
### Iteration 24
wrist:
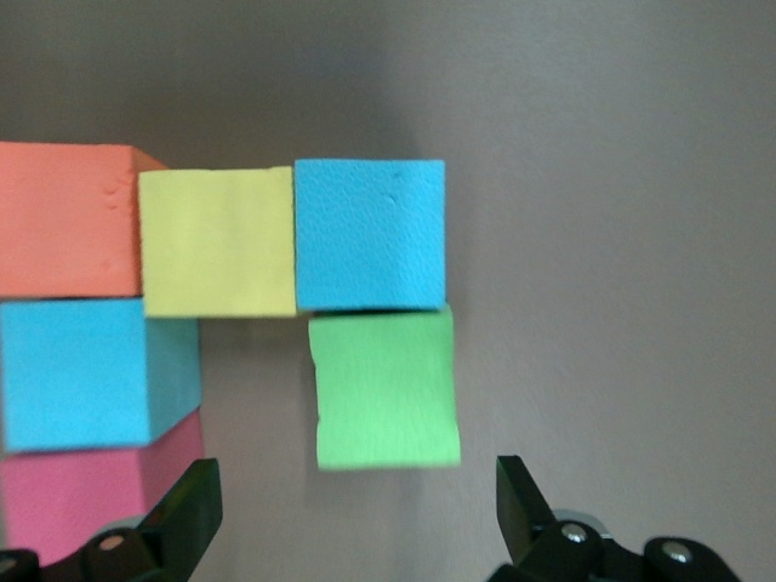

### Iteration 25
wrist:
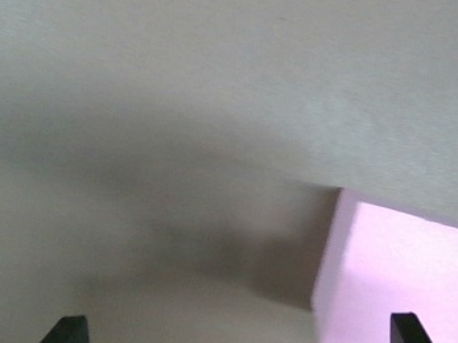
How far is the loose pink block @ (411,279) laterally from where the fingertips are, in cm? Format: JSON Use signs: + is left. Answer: {"left_cm": -6.3}
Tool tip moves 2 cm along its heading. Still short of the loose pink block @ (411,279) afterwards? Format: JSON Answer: {"answer": true}
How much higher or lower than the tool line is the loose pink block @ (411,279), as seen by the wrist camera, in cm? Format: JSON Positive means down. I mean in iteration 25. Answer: {"down_cm": -0.1}
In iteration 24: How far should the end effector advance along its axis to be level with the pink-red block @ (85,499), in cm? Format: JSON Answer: {"answer_cm": 2.3}
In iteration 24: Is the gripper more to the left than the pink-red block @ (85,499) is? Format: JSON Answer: {"answer": false}
